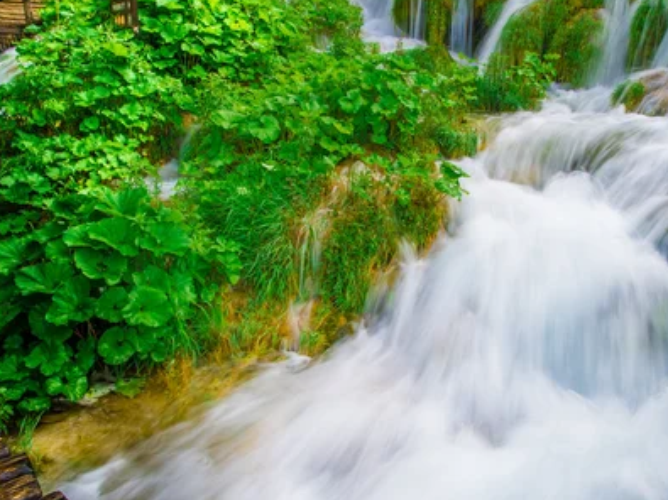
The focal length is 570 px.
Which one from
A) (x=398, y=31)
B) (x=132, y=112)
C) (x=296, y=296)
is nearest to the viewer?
(x=296, y=296)

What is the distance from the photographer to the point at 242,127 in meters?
5.33

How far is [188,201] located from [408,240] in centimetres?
189

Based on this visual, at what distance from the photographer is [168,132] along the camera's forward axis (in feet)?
20.8

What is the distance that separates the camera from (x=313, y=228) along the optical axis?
4.67 meters

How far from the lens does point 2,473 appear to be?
242 cm

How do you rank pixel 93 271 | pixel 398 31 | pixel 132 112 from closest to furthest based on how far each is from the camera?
pixel 93 271, pixel 132 112, pixel 398 31

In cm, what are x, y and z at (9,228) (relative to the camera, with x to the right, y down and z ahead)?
(-266, -18, 500)

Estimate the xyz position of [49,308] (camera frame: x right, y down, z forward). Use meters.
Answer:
(-1.73, 0.36, 3.69)

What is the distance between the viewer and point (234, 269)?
4.20 meters

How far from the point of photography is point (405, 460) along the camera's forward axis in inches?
133

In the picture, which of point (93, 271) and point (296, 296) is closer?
point (93, 271)

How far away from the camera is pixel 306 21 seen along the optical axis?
8.55m

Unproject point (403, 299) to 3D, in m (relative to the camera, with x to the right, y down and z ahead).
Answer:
(0.56, 0.40, 4.56)

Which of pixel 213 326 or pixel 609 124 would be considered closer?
pixel 213 326

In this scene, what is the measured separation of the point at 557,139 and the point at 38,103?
5.23 metres

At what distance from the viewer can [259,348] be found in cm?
428

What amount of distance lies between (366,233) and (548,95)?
4201 millimetres

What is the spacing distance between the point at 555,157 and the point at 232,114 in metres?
3.33

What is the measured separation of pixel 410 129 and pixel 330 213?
1.38 m

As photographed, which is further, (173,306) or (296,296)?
(296,296)

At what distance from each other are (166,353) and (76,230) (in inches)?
37.9

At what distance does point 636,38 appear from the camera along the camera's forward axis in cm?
714
